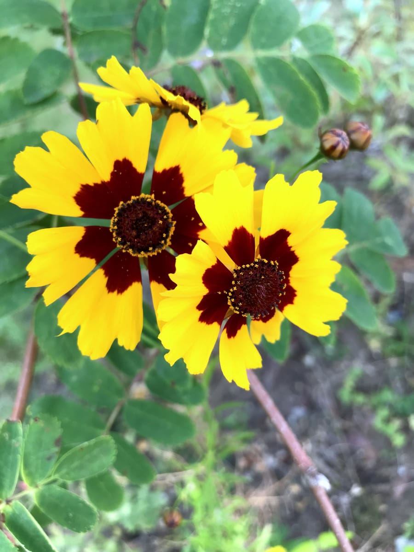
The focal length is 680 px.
Input: In the real world, how wide is the yellow petal near x=56, y=260? Measure in centimeters. A rough figure will do.
Output: approx. 1cm
Input: I want to know how far the thin woody stem near x=25, y=377 is from the camera. Measure in centimeters. A rough figure will do.
Output: approx. 13cm
Input: Tell me how wide the yellow flower near x=115, y=216 is. Measure in centimeters. A rough figure will do.
Output: approx. 4cm
Input: Depth reading at the yellow flower near x=115, y=216? Measure in centimeters. A rough figure will do.
Output: approx. 11cm
Input: Range to the out-of-focus leaf near x=70, y=419? Measure in centimeters. A rough figure will do.
Output: approx. 13cm
Input: Could you tell me how far apart the out-of-focus leaf near x=70, y=419 and the yellow flower near x=115, y=216 really are? Measure in centimeters. A rough figure will do.
Output: approx. 4cm
